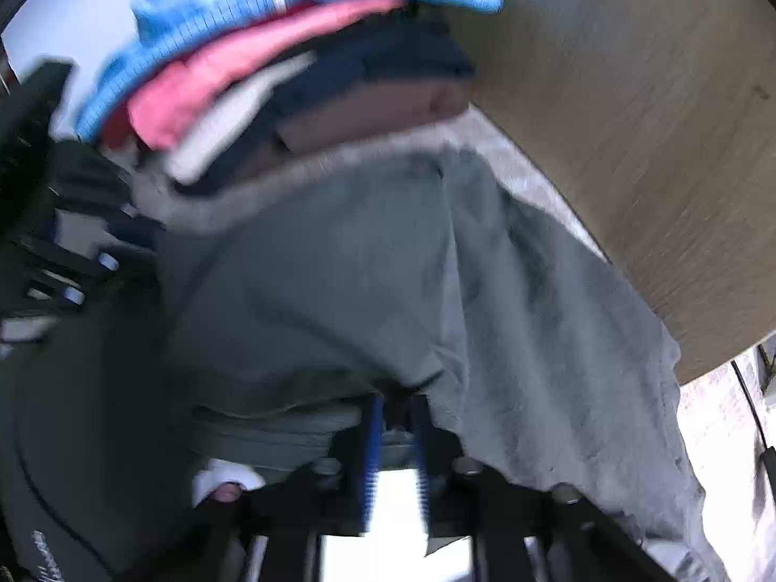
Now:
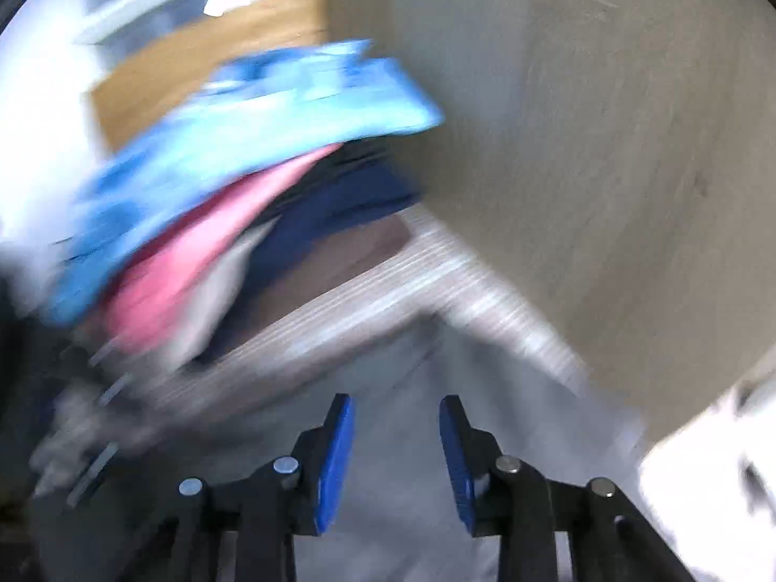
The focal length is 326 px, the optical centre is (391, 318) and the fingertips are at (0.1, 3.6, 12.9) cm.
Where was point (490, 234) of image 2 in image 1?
[538, 127]
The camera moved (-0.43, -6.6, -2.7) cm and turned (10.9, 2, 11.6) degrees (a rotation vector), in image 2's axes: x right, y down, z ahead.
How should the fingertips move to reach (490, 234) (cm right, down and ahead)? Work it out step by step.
Match in image 1: (538, 127)
Lens distortion: too large to triangulate
Depth by eye ≈ 29.0 cm
Right of the camera ≈ 9.3 cm
Down from the camera ≈ -7.9 cm
From the fingertips = (right, down, depth) − fingertips = (9.3, -7.9, 29.0) − (0.1, 3.6, 12.9) = (9.2, -11.5, 16.1) cm
Is that point where the fingertips would close? no
